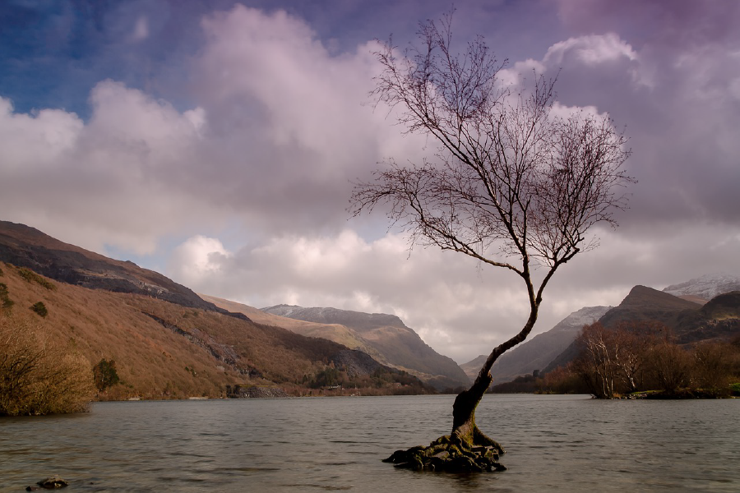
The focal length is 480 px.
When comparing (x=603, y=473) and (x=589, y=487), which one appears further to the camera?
(x=603, y=473)

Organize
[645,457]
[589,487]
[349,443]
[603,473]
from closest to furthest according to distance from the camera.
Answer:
[589,487] < [603,473] < [645,457] < [349,443]

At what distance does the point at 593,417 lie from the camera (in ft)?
187

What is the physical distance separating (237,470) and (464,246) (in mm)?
13597

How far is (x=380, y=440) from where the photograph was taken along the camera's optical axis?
3425cm

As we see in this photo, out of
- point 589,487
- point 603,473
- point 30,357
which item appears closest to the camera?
point 589,487

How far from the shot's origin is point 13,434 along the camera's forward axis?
35.2 meters

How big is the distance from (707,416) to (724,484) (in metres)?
48.2

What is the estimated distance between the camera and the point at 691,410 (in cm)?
6769

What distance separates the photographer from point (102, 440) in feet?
109

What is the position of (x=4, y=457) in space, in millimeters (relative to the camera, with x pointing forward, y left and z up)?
(23422, 17766, -10252)

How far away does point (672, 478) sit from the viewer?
1709cm

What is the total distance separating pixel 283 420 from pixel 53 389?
95.8 ft

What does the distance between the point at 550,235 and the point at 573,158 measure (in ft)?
11.0

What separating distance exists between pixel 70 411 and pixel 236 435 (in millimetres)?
39898

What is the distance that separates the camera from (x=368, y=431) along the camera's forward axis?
4419 cm

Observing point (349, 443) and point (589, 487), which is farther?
point (349, 443)

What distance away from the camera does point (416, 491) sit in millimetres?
14812

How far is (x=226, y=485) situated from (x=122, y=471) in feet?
20.5

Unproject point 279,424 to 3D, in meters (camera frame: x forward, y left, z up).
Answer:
(59.06, 11.04, -21.82)

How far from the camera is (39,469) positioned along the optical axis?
19.9 m

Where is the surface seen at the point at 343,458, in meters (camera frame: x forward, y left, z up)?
(23.86, 1.32, -10.52)

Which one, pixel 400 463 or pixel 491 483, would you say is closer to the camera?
pixel 491 483
